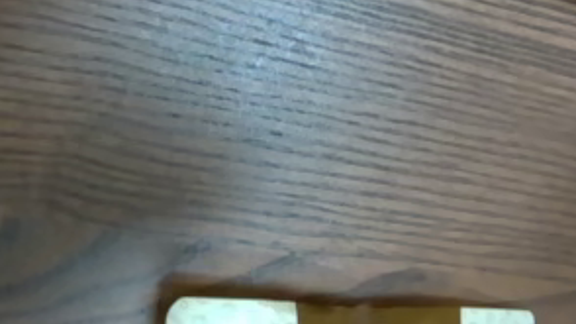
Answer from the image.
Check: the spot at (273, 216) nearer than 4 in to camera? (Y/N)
N
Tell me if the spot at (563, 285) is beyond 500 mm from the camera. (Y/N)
N
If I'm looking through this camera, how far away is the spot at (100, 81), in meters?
approximately 0.195 m
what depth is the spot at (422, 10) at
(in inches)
approximately 8.7 in
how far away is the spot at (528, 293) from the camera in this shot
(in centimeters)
approximately 25.9 cm
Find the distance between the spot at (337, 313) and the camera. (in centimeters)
approximately 22.3 cm
